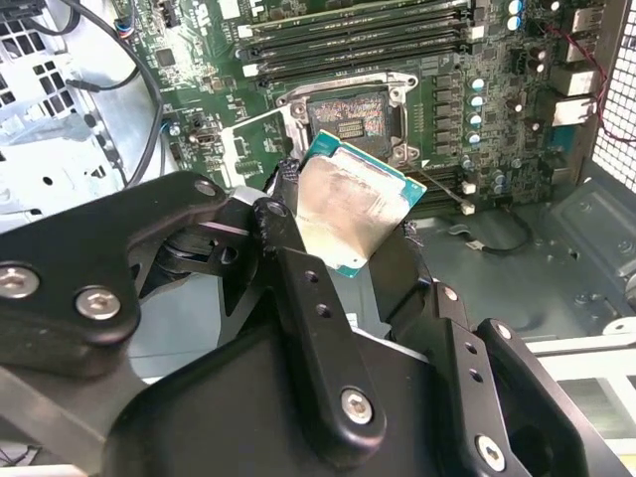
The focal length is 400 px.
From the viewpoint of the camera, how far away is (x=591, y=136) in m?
0.267

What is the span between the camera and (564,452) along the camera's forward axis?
0.082 m

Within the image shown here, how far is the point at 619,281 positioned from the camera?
0.722 ft

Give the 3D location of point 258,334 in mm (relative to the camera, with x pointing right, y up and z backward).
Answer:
(-11, -19, -76)

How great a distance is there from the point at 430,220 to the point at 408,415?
29.0cm

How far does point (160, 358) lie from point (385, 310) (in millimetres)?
191

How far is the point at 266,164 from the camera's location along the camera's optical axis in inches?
12.59

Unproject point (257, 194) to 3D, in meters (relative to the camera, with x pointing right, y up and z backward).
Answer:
(-0.018, 0.013, -0.125)

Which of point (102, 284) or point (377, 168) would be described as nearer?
point (102, 284)

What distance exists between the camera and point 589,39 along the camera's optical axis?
247mm

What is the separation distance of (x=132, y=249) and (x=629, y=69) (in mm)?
282

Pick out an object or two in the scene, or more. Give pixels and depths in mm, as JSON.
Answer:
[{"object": "cover", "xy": [248, 133], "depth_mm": 305}, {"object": "cpu", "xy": [351, 208], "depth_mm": 145}, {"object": "green board", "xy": [478, 59], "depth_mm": 270}]

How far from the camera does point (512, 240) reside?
306 mm

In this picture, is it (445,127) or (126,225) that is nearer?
(126,225)

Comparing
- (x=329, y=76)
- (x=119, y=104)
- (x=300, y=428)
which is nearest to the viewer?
(x=300, y=428)

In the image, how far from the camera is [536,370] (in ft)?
0.325

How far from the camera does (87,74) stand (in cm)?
29.3

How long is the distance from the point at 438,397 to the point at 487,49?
0.861ft
